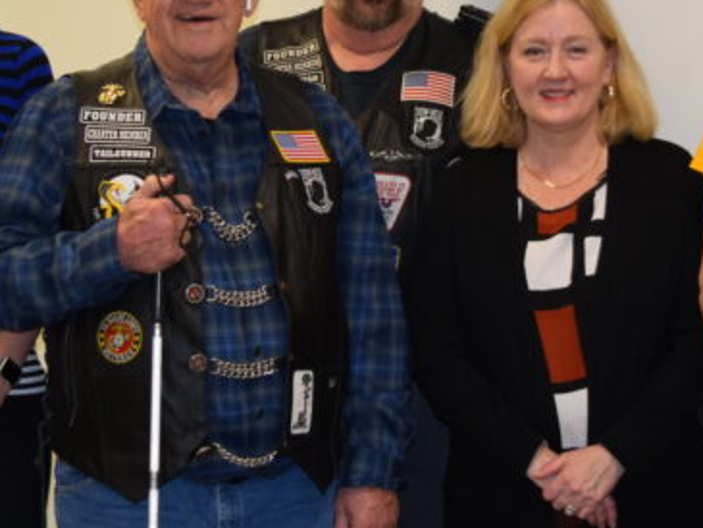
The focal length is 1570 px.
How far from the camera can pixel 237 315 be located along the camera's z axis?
2307 mm

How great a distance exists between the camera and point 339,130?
2521 mm

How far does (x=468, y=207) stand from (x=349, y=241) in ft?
0.88

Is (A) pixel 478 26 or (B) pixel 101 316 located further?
(A) pixel 478 26

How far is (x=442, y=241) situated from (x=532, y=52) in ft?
1.17

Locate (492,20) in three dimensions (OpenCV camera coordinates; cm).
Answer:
(25, -43, 277)

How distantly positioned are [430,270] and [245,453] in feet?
1.81

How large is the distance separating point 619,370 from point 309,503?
0.55 metres

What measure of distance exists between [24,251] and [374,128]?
2.79 ft

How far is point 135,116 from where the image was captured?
236 cm

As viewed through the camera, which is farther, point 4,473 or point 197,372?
point 4,473

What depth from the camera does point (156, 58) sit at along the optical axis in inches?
94.8

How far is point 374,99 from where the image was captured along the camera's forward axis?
2934 mm

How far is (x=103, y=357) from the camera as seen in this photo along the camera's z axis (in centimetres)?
230

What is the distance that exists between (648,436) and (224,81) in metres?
0.86

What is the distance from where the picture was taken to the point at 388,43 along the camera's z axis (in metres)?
2.98

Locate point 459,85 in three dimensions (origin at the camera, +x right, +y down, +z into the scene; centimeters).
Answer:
(20, -33, 294)

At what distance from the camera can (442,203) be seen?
8.88 ft

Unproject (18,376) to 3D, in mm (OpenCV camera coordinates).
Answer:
(-568, 192, 2677)

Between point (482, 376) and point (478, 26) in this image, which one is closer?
point (482, 376)

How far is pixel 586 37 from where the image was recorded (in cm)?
264
